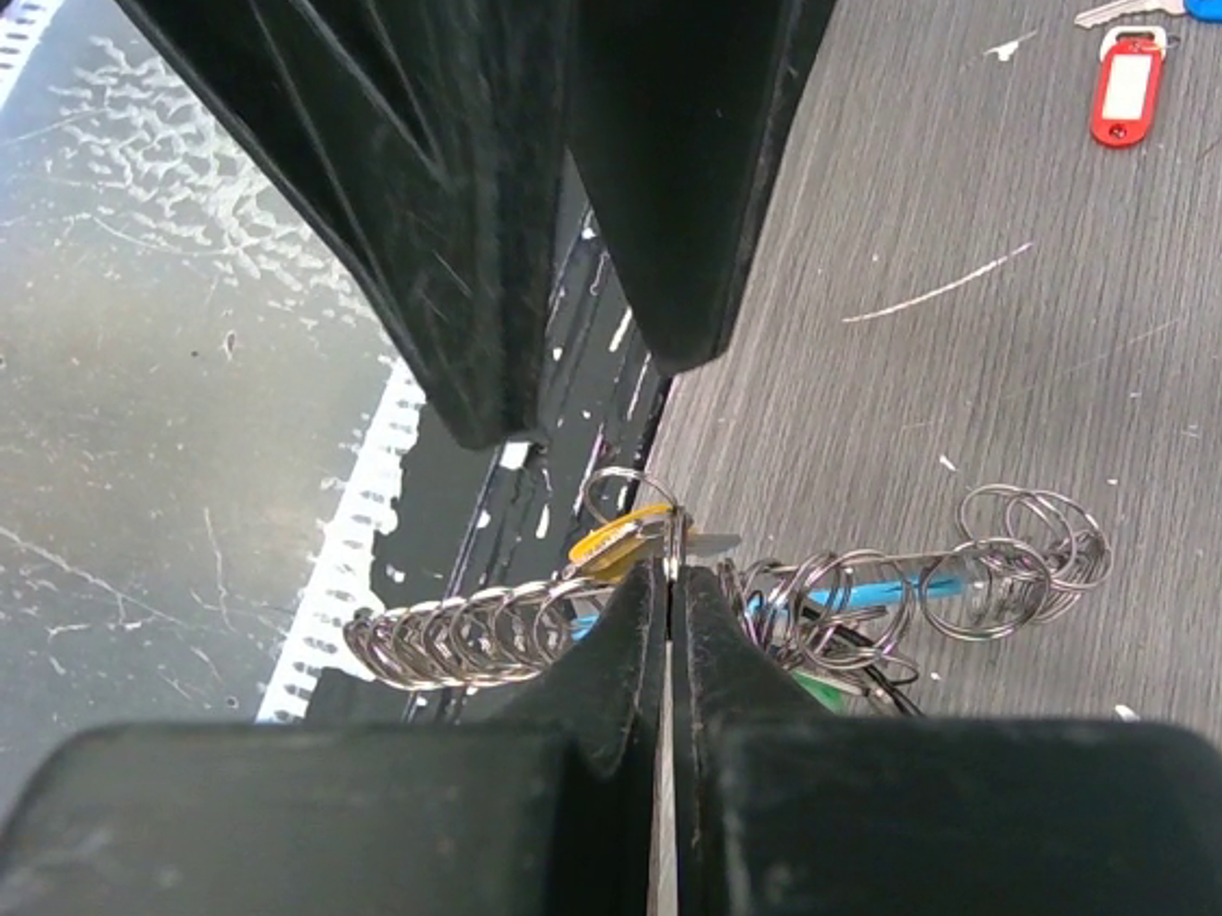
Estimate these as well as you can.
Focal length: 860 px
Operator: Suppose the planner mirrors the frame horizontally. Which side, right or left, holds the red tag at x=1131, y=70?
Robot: left
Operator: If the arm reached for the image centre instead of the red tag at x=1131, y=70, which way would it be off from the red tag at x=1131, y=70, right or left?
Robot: left
